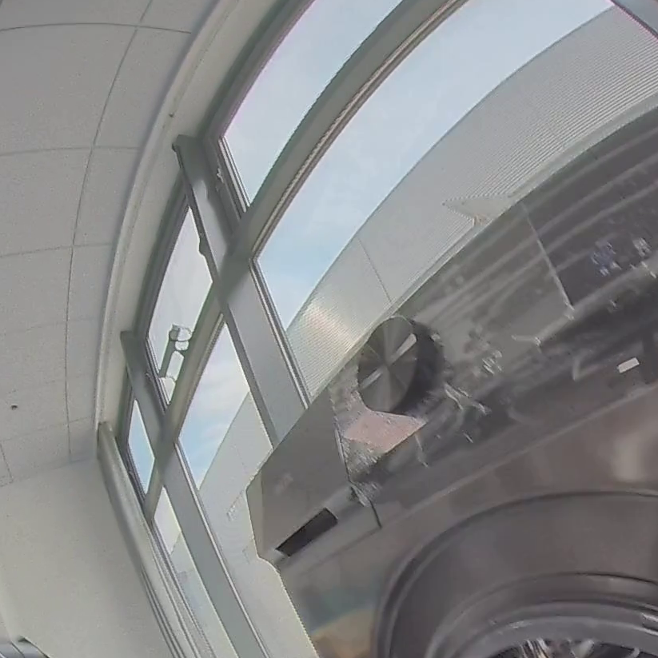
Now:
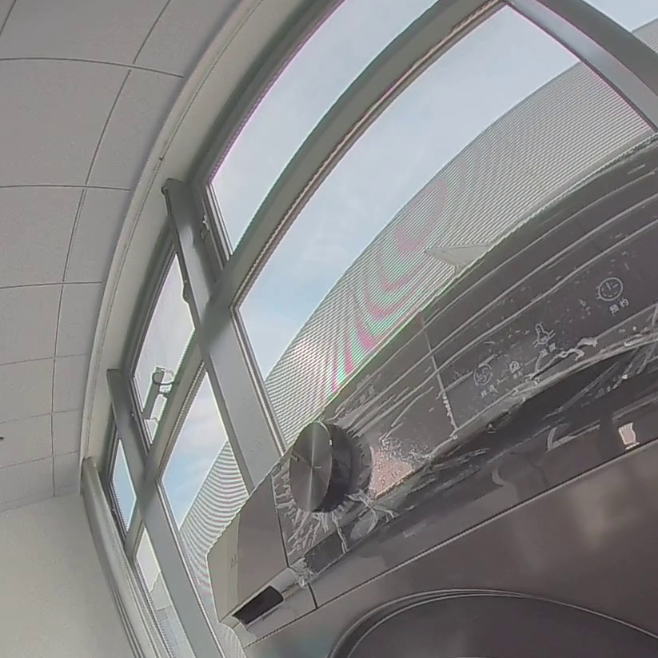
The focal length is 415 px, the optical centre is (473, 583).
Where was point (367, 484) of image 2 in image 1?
[453, 378]
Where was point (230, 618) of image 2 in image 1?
[273, 552]
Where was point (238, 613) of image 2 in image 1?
[283, 545]
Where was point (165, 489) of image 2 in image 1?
[183, 449]
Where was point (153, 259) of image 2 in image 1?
[165, 216]
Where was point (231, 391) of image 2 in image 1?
[251, 341]
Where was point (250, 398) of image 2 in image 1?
[271, 348]
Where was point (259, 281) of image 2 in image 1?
[276, 234]
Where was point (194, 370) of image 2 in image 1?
[212, 324]
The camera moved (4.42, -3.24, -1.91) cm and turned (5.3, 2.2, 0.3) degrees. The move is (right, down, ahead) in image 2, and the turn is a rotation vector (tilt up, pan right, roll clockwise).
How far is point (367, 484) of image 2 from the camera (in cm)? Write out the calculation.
Match in image 1: (453, 378)
Lens distortion: too large to triangulate
Depth by eye ≈ 24.0 cm
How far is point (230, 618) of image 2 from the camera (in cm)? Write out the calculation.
Match in image 1: (273, 552)
Lens distortion: too large to triangulate
Depth by eye ≈ 42.1 cm
